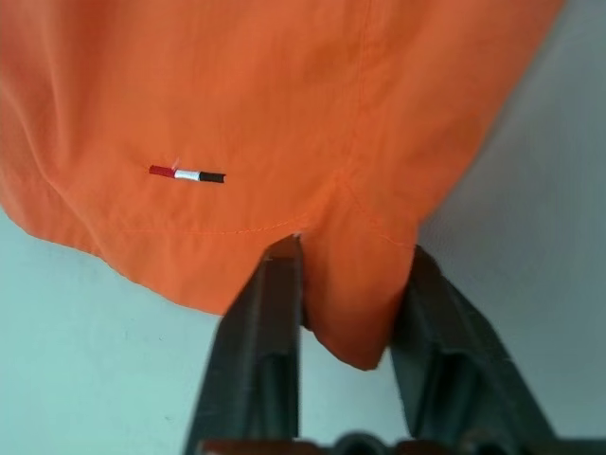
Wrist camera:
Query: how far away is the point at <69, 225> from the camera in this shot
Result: Looks like 185 millimeters.
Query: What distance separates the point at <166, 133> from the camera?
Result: About 139 millimeters.
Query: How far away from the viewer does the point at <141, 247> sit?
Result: Around 153 millimeters.
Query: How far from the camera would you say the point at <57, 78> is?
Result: 161 millimeters.
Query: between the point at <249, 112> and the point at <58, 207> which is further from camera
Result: I'd go with the point at <58, 207>.
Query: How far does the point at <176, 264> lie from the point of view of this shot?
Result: Approximately 145 millimeters.
